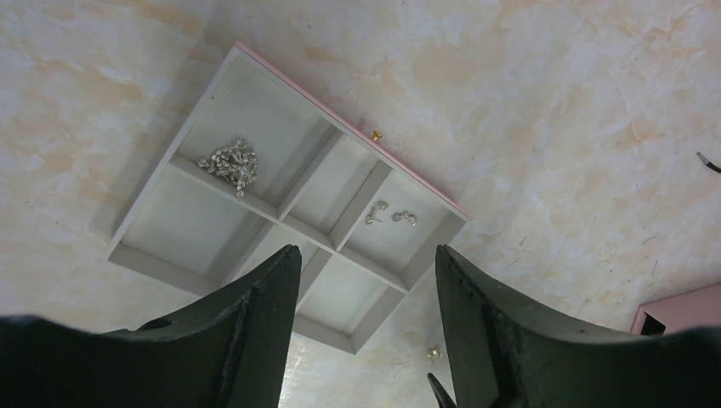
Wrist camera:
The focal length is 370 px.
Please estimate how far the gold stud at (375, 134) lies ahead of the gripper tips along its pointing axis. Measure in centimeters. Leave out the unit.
13.4

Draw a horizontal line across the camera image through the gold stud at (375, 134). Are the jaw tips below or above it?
below

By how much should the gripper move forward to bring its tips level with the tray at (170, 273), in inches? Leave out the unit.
2.0

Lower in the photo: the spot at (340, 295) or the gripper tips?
the spot at (340, 295)

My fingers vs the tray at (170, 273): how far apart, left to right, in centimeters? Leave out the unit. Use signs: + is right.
-14.3

